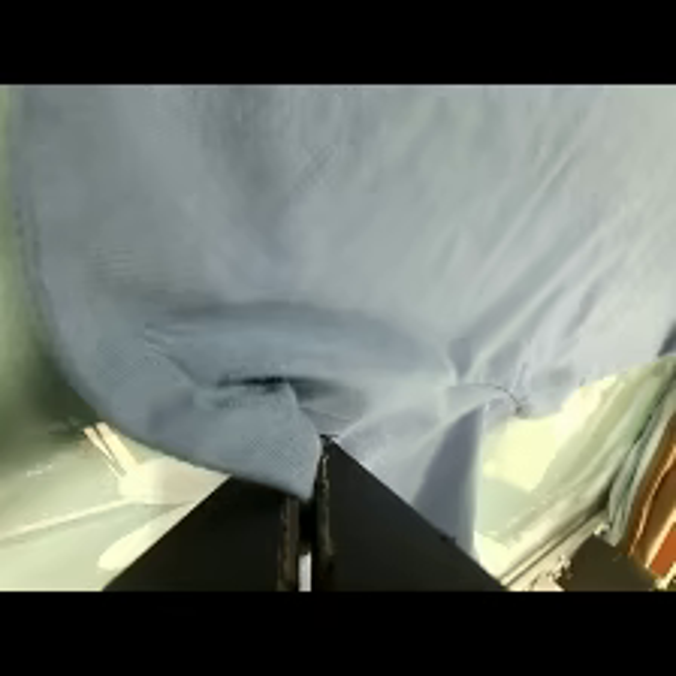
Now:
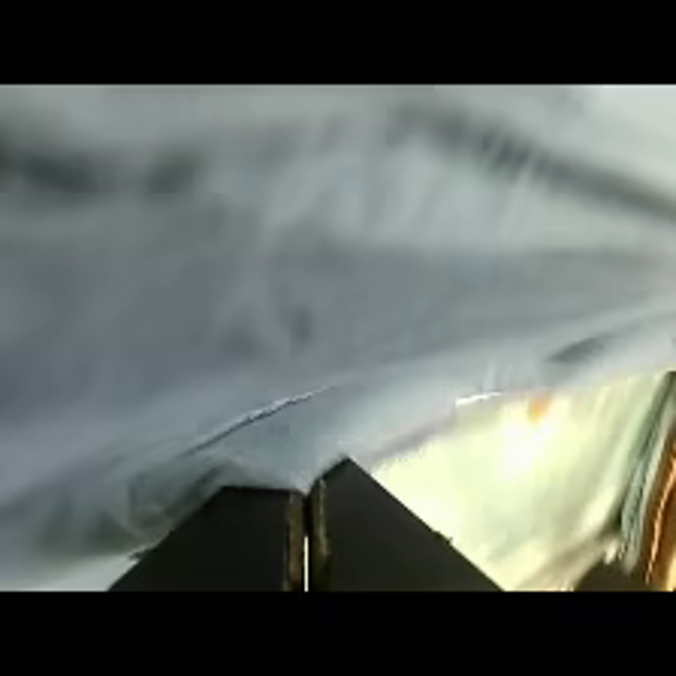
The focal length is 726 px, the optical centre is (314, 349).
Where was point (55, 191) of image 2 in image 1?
out of view
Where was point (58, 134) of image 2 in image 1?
out of view
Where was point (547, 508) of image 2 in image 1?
[569, 482]
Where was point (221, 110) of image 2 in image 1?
out of view
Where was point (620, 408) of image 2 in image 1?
[645, 387]
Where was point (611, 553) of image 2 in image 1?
[598, 533]
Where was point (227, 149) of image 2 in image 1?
out of view
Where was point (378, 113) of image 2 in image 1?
out of view
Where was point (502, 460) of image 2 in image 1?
[555, 426]
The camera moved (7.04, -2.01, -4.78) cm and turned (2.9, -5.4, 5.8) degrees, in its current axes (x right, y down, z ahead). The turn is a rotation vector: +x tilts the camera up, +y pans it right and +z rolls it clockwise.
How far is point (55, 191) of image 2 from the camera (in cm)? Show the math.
Same point in image 1: out of view, so can't triangulate
Depth: about 18.6 cm
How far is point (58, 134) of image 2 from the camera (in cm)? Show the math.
Same point in image 1: out of view, so can't triangulate
Depth: about 18.0 cm
